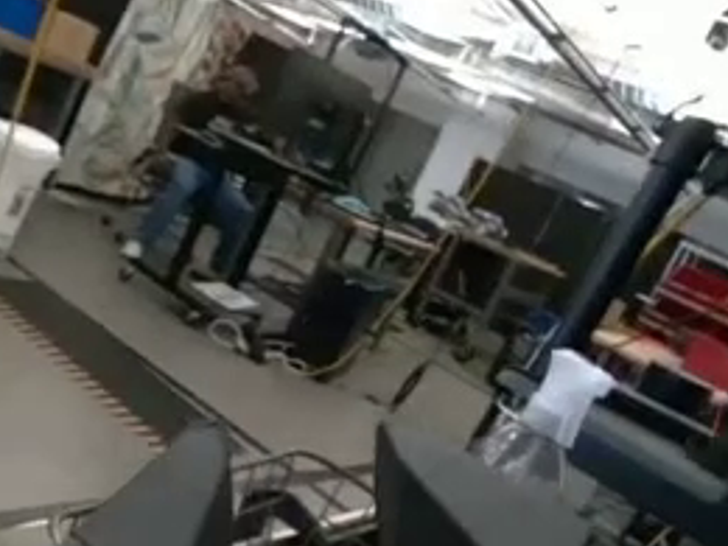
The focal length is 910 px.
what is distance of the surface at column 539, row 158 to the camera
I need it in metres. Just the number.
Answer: 6.145
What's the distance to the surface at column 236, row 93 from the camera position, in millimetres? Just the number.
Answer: 4555
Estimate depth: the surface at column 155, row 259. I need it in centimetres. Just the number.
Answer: 488.0
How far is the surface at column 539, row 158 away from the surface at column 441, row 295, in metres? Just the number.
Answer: 1.085
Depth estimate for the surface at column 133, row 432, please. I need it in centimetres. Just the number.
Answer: 304.3
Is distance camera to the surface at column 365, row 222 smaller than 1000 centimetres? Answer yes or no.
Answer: yes
